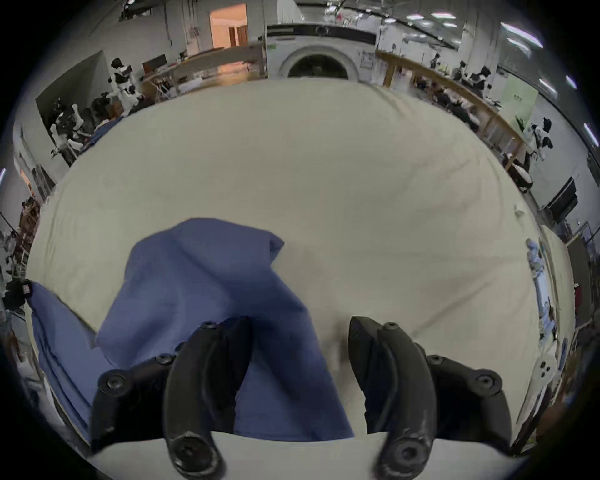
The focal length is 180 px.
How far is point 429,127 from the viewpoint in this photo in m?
0.28

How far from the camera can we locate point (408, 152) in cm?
21.1

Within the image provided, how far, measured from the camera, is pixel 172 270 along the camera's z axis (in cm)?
11.1

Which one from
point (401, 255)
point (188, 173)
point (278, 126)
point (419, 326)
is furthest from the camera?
point (278, 126)

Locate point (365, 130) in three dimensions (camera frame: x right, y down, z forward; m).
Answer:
(0.103, -0.172, 0.232)

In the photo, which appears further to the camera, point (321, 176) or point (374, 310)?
point (321, 176)

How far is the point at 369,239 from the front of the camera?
0.14 m

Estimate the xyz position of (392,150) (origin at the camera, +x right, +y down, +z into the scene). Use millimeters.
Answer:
(131, -127, 209)

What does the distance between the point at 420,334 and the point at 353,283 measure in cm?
7.1

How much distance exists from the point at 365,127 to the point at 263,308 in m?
0.29

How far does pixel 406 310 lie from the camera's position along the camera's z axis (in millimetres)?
113

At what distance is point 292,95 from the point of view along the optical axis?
1.026 ft

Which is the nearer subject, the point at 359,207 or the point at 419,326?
the point at 419,326

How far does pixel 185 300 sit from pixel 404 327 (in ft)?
0.53

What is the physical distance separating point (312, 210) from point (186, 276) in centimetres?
11.5

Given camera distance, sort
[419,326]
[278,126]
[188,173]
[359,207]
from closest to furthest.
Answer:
1. [419,326]
2. [359,207]
3. [188,173]
4. [278,126]

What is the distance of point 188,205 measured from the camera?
0.514 feet

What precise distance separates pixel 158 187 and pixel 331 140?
0.23 meters

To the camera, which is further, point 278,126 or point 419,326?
point 278,126

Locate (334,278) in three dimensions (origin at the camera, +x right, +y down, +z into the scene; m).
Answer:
(0.025, 0.028, 0.126)

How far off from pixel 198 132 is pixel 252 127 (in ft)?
0.33

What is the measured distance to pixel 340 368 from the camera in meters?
0.10

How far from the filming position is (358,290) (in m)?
0.12
